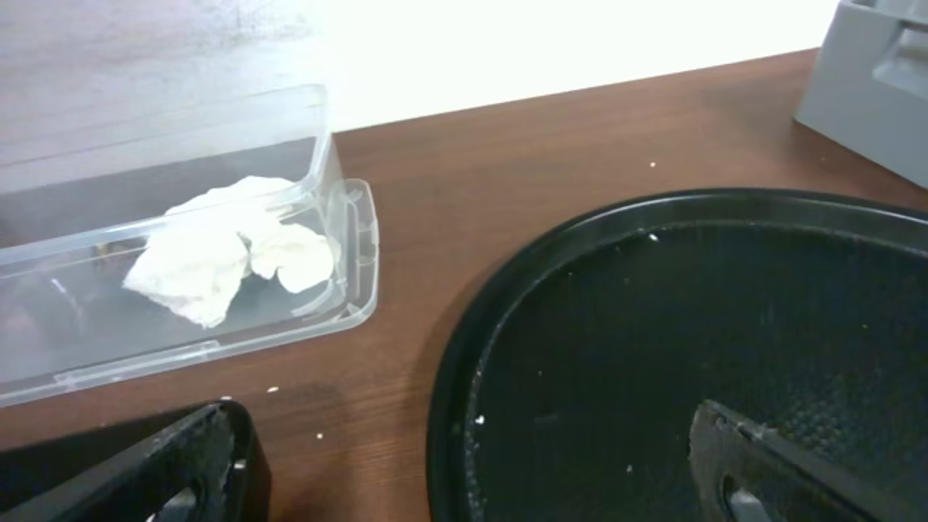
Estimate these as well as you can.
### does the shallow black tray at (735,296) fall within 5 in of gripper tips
no

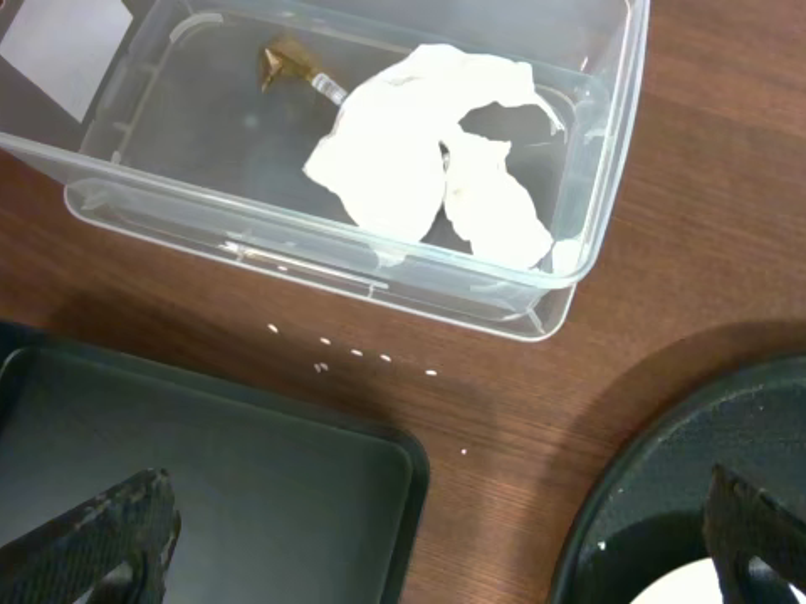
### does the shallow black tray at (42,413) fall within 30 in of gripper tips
yes

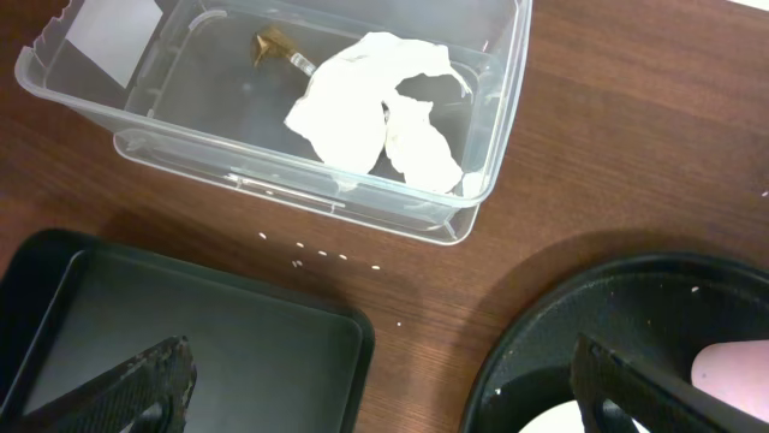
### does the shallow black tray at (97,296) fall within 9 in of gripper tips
no

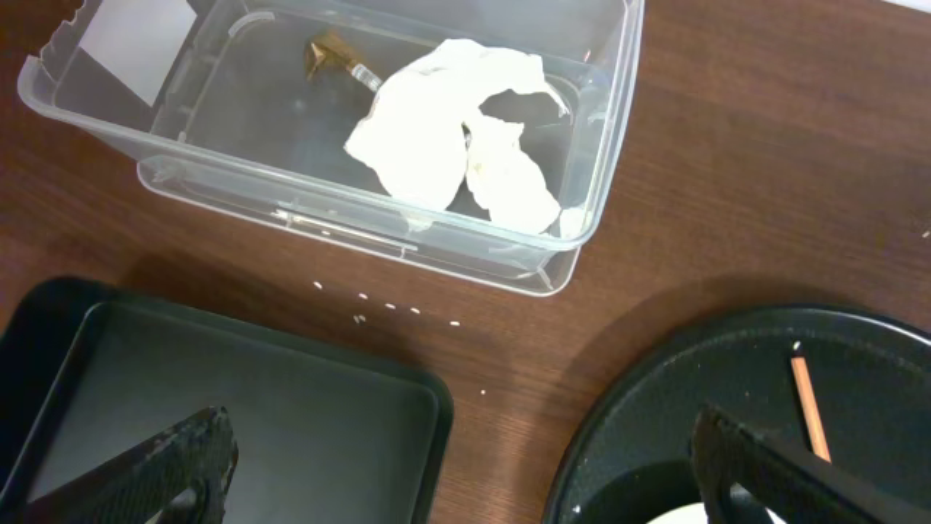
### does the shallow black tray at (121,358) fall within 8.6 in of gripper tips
no

